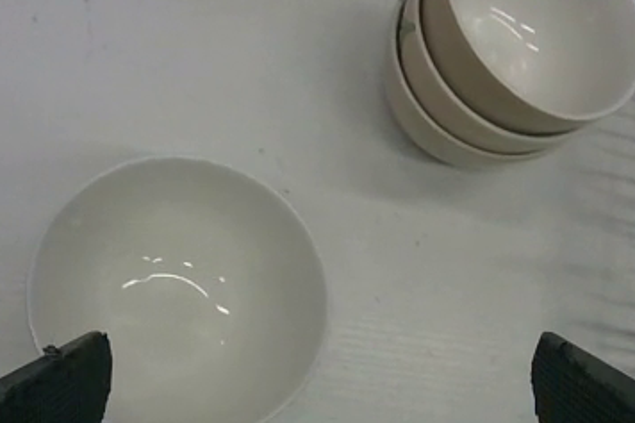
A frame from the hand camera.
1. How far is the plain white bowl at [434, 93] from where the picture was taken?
327mm
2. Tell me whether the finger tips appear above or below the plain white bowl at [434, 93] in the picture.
below
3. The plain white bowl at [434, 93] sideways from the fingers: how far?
48mm to the right
